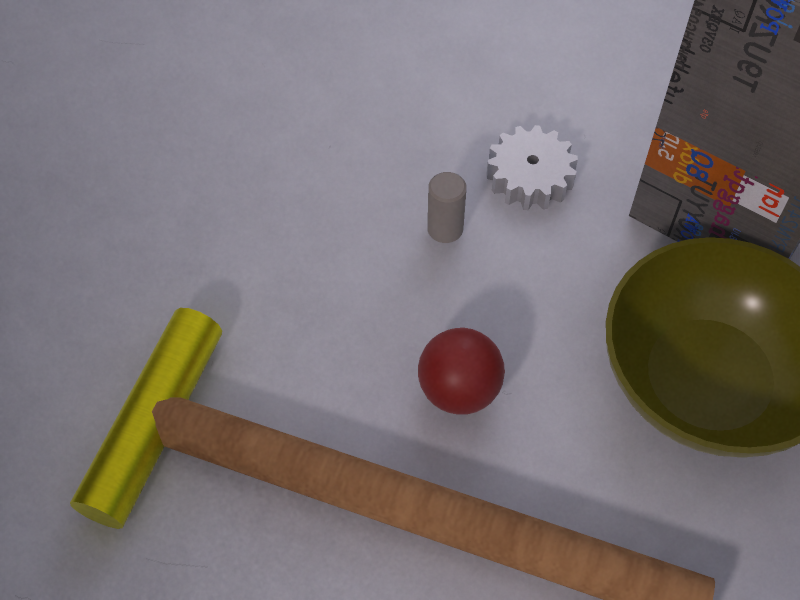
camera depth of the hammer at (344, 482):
48.8 cm
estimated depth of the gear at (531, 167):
59.5 cm
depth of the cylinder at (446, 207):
55.6 cm
